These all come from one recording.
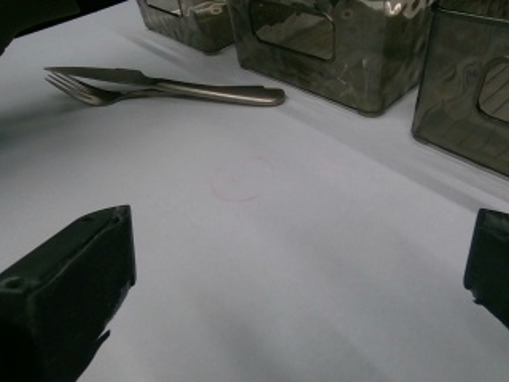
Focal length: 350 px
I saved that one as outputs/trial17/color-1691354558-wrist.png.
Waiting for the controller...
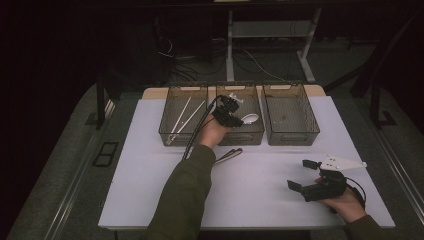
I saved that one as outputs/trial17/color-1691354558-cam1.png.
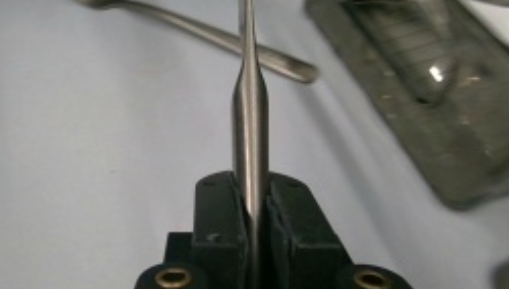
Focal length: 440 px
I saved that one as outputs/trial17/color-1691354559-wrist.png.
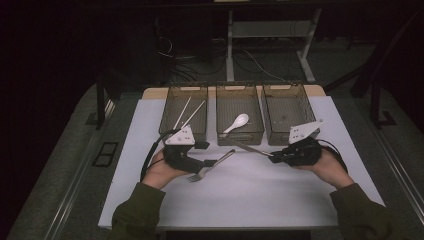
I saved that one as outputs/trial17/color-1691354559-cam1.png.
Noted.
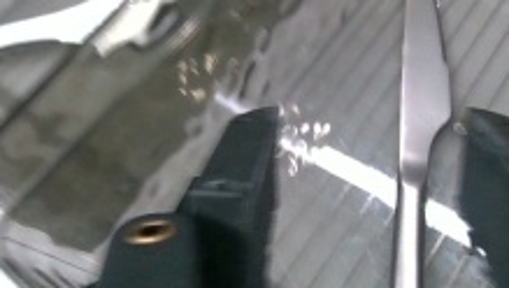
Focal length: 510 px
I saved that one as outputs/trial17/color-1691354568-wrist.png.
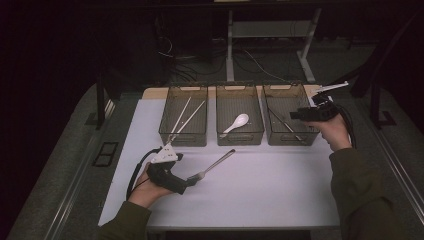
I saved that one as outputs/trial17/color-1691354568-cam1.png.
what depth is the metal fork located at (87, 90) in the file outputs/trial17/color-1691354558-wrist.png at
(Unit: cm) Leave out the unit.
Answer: 31
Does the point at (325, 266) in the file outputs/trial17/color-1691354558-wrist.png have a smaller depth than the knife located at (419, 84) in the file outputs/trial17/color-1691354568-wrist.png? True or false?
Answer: true
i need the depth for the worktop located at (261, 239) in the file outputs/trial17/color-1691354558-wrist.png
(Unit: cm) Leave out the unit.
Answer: 18
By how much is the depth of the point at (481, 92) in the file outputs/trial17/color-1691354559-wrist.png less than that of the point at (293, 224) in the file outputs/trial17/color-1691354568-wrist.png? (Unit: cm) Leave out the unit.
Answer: 4
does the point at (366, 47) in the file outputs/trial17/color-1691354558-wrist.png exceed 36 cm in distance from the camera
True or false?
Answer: false
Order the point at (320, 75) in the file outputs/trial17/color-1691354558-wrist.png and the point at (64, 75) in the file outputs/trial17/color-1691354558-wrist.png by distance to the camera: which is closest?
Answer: point at (320, 75) in the file outputs/trial17/color-1691354558-wrist.png
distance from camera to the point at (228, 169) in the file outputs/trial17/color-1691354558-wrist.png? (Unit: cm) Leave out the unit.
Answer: 22
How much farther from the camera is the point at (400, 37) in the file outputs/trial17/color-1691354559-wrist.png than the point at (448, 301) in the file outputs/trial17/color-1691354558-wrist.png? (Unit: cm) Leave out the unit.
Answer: 5
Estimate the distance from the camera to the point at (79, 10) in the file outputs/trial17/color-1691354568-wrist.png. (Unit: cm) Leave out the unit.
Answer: 27
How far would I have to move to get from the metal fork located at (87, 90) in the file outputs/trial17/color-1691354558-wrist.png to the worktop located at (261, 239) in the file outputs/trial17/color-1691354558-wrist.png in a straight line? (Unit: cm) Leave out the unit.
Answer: 23
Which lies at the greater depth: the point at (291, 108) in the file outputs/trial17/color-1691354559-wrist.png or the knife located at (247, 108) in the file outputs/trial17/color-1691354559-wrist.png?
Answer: point at (291, 108) in the file outputs/trial17/color-1691354559-wrist.png
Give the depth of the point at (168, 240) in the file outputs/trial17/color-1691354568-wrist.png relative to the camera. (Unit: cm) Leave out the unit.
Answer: 7
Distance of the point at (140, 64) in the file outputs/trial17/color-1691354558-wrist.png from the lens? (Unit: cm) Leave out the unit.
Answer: 36
